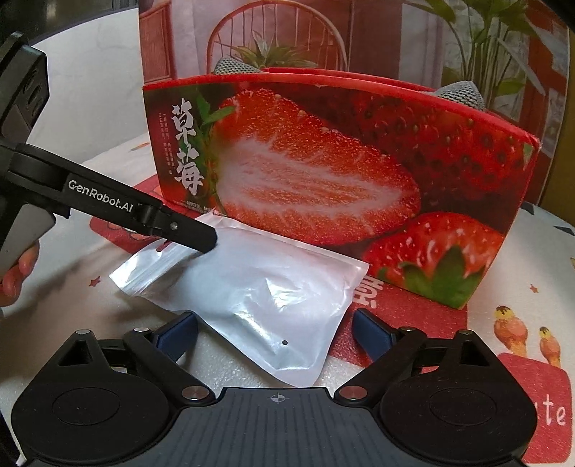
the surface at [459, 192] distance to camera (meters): 0.115
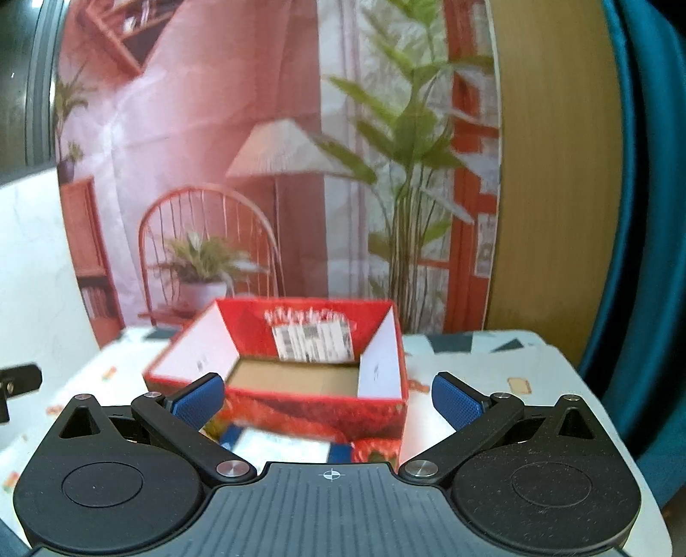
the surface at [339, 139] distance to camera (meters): 0.606
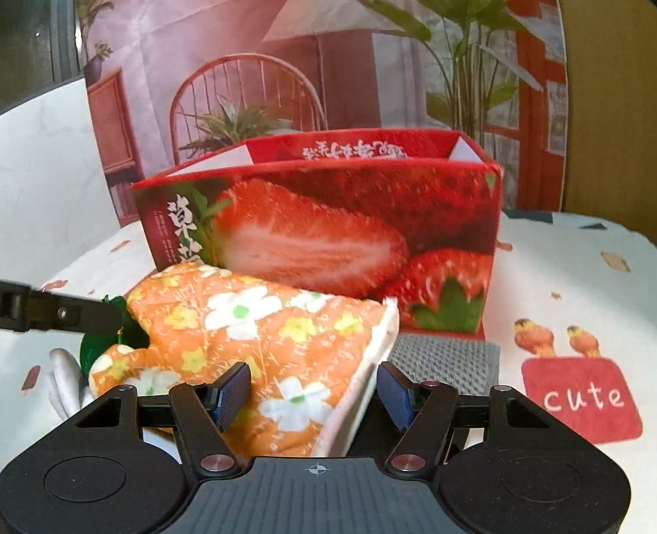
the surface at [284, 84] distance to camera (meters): 0.594
